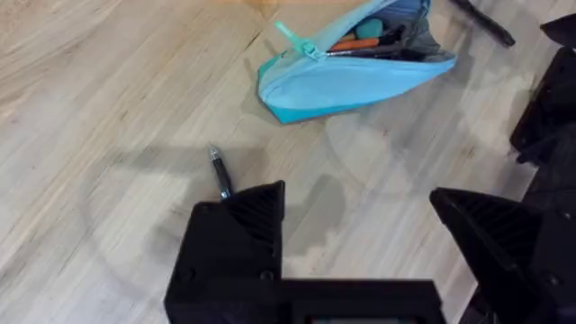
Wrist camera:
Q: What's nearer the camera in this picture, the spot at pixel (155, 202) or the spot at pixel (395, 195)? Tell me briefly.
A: The spot at pixel (155, 202) sits closer.
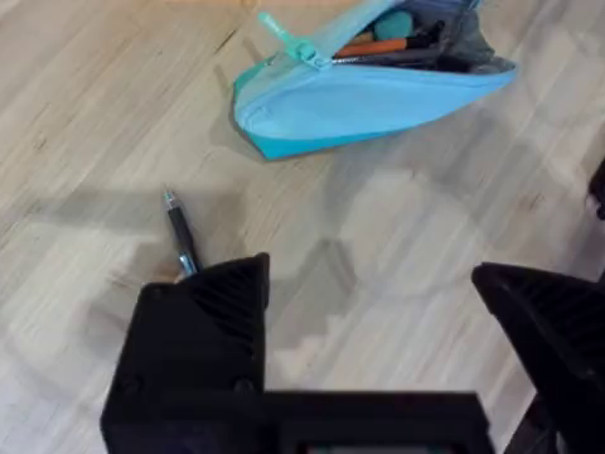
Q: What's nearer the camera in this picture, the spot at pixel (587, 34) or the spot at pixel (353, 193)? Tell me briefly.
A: The spot at pixel (353, 193) sits closer.
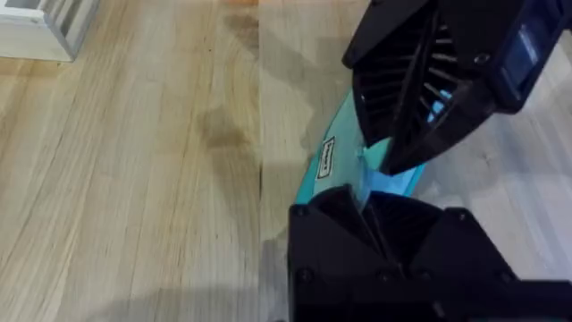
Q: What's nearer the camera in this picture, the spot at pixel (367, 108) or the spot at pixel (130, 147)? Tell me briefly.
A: The spot at pixel (367, 108) sits closer.
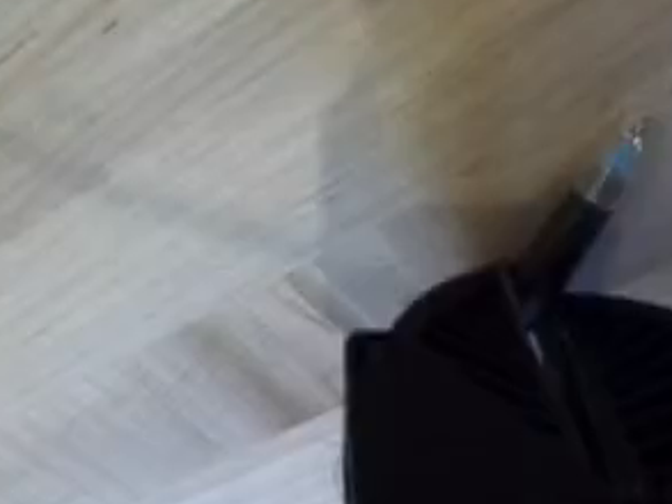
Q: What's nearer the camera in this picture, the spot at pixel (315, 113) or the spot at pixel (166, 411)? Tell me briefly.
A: The spot at pixel (315, 113) sits closer.
